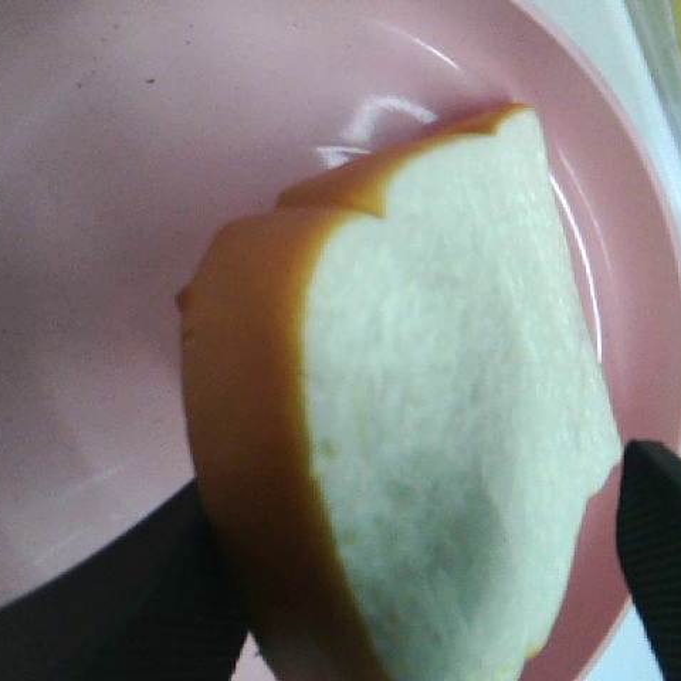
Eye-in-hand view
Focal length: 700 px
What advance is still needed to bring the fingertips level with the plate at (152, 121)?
Approx. 5.9 cm.
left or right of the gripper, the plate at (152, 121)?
Left.
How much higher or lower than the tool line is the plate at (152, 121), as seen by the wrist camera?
5.6 cm up.
